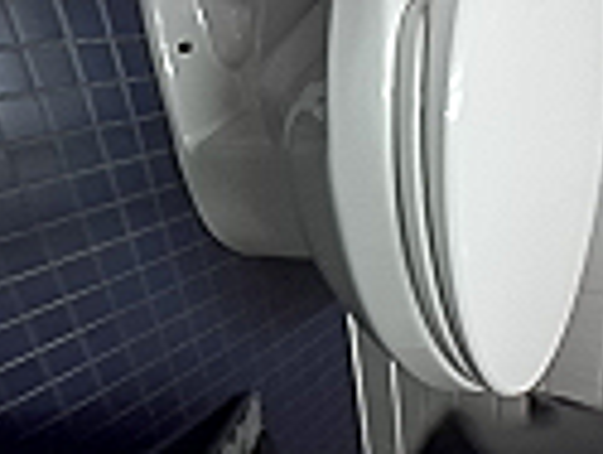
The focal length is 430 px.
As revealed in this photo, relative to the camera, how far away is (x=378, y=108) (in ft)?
0.928

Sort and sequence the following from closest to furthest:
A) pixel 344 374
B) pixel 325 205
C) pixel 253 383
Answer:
pixel 325 205 < pixel 253 383 < pixel 344 374

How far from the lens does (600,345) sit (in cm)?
59.9

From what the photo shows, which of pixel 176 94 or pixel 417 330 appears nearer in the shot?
pixel 417 330

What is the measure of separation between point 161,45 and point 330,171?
1.244 feet

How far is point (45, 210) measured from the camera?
521 mm

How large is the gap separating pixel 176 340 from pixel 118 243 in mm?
181

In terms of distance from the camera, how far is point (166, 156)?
0.614 meters

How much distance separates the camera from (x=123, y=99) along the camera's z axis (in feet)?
1.845

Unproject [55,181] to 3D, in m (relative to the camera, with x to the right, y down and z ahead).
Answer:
(-0.295, -0.055, 0.523)

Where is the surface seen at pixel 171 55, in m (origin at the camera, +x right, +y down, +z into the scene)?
(-0.170, -0.224, 0.574)

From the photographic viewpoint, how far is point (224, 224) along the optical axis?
649mm

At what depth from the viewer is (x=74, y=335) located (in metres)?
0.561

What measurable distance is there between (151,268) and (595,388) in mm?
671

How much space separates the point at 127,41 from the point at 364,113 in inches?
16.12

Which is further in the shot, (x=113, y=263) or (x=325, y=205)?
(x=113, y=263)

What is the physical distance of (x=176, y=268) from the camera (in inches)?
25.60

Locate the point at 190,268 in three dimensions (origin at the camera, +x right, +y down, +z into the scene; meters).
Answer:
(-0.171, 0.064, 0.668)

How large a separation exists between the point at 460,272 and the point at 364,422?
854 mm

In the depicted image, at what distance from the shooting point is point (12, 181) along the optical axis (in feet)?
1.617

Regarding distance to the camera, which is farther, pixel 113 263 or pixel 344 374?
pixel 344 374

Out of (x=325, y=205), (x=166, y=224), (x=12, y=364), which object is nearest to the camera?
(x=325, y=205)

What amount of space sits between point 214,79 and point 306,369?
1.901 feet
